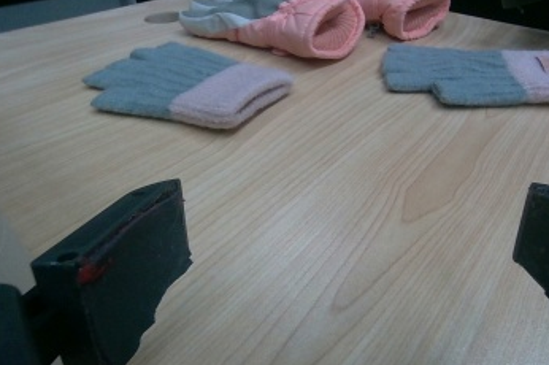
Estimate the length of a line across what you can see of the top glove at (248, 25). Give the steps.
True span ≈ 18.9 cm
Endpoints: (183, 25), (364, 25)
Span in pixels = 364 − 183 = 181 px
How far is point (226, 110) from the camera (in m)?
0.22
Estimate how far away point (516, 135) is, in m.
0.23
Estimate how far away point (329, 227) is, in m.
0.17
